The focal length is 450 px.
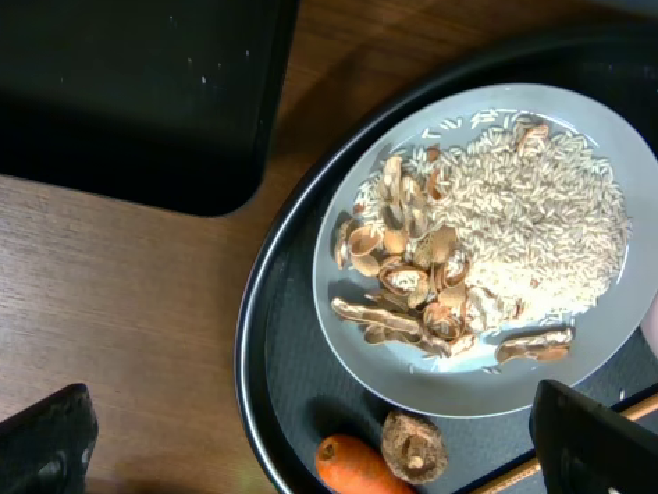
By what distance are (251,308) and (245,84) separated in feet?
0.371

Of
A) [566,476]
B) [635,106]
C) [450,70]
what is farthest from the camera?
[635,106]

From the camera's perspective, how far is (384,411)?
11.39 inches

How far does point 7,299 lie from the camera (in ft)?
0.819

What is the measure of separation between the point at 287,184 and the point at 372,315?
3.32 inches

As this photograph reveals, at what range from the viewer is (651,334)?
26.4cm

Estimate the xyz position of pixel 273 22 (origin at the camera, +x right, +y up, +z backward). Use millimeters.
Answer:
(-26, 105, -209)

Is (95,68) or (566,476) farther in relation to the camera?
(95,68)

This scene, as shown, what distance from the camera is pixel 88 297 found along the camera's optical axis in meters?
0.252

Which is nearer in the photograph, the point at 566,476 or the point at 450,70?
the point at 566,476

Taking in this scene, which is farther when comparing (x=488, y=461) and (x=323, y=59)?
(x=488, y=461)

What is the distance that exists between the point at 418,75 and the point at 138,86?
0.136 meters

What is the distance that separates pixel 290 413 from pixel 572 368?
178 millimetres

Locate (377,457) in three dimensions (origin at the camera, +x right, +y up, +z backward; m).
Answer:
(0.031, -0.135, -0.290)

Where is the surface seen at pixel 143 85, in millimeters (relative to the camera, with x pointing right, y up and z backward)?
(-90, 78, -215)

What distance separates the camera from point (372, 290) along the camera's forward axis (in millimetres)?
249

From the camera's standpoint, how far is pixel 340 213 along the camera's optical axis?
228 millimetres

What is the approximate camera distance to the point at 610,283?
263 mm

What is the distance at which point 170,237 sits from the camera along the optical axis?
24.3 centimetres

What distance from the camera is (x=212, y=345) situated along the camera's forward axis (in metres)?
0.268

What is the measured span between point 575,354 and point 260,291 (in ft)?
0.645

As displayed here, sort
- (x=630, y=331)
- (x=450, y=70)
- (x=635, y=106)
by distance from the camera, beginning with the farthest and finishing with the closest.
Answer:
(x=630, y=331)
(x=635, y=106)
(x=450, y=70)

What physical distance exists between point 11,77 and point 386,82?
180mm
